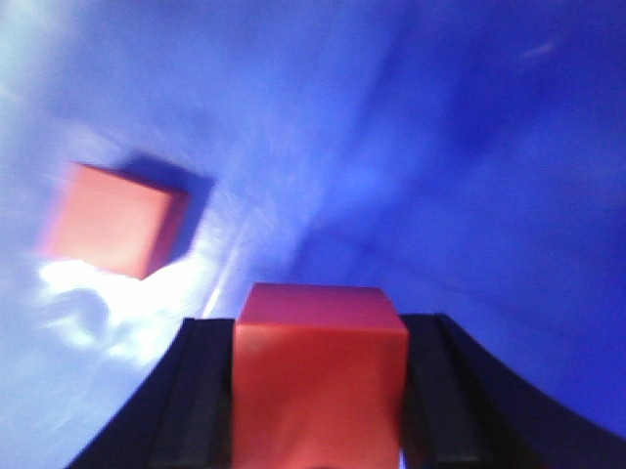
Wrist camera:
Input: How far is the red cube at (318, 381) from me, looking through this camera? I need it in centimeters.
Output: 9.6
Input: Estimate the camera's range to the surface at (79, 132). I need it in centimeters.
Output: 22.5
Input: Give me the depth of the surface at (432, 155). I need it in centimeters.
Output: 23.0
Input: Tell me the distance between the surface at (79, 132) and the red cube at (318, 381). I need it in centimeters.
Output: 18.3
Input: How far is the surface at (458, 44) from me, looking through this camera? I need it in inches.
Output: 9.1
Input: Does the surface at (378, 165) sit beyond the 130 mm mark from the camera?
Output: Yes
